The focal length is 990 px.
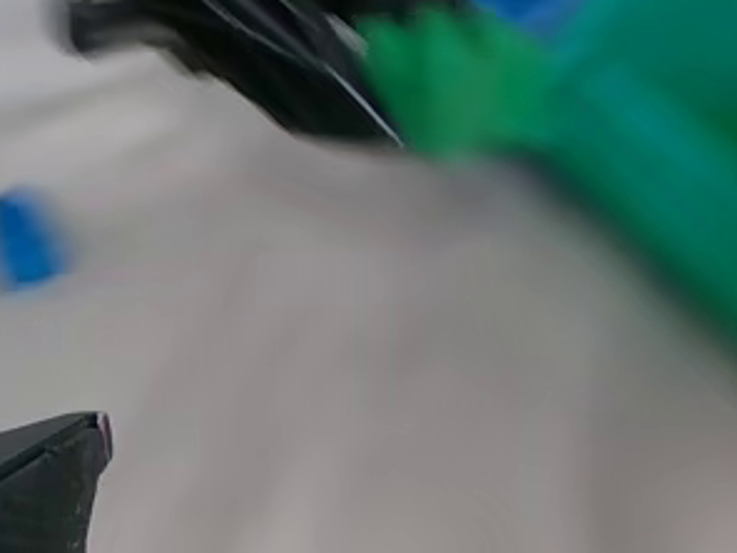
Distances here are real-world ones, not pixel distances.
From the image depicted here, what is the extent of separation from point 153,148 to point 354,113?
0.422 feet

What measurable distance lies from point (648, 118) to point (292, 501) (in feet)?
0.439

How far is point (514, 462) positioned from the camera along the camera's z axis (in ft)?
0.714

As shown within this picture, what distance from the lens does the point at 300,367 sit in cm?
24.3

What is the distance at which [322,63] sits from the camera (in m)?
0.222

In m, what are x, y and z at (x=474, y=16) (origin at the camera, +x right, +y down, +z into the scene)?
(0.024, -0.057, 0.223)

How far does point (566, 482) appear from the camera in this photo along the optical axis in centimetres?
21.3

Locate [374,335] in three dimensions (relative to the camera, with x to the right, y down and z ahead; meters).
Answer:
(0.002, 0.015, 0.254)

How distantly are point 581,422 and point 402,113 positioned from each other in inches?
3.22

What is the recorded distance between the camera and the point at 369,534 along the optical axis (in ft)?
0.661

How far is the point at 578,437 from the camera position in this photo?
22.4 cm

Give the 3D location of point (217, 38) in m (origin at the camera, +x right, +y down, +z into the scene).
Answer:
(-0.036, -0.056, 0.242)

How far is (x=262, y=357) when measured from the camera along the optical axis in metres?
0.246

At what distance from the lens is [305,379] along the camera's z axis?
0.239m

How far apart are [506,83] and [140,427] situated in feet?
0.368

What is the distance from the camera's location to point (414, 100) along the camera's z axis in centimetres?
21.1

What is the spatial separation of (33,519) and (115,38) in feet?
0.615
